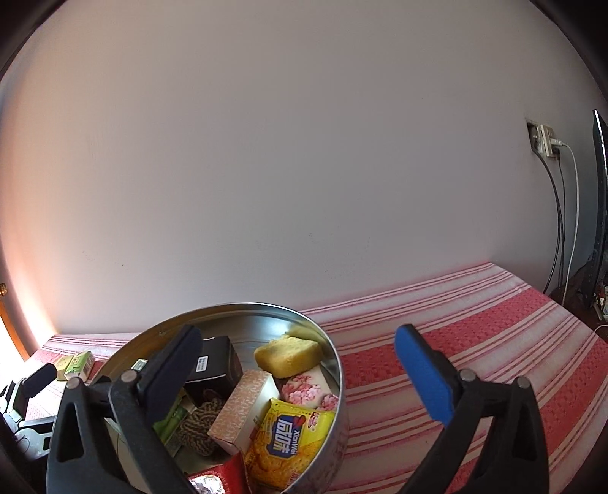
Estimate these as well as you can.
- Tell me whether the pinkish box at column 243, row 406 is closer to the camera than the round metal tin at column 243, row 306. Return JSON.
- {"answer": true}
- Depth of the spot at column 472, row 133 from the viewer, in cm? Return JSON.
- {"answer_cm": 27}
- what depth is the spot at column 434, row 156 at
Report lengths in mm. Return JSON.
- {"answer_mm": 288}
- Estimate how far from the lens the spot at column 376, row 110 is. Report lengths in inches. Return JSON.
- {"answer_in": 10}
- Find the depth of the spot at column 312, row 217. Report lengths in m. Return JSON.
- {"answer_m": 0.32}
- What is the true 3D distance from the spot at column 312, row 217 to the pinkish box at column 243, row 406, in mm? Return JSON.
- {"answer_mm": 248}
